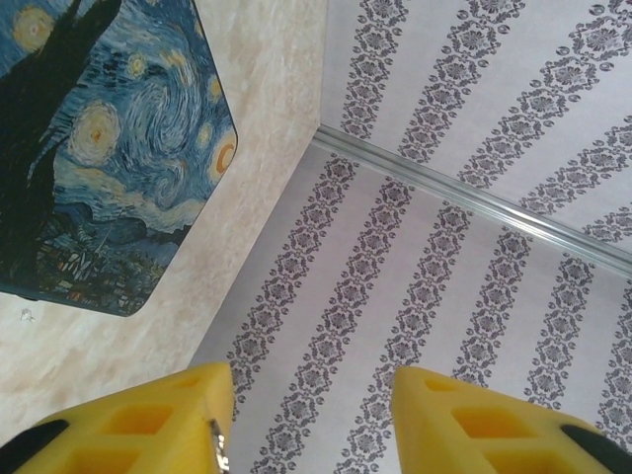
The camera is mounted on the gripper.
**Question:** dist the surface at (394, 241) to the surface at (193, 431)? [millimetres] Reply in plain English.
**Answer:** Approximately 780 mm.

**Question:** What's the 3D distance the surface at (373, 216) to the surface at (77, 345)? [millimetres] Reply in plain English.
**Answer:** My estimate is 626 mm.

**Question:** Estimate the true distance between the surface at (415, 406) and the surface at (438, 27). [millimetres] Reply in plain English.
**Answer:** Just about 591 mm.

**Question:** Find the depth of the surface at (415, 406). [millimetres] Reply in plain English.
**Answer:** That's 73 mm.

**Question:** Find the depth of the surface at (77, 345). [millimetres] Reply in plain English.
**Answer:** Approximately 317 mm.

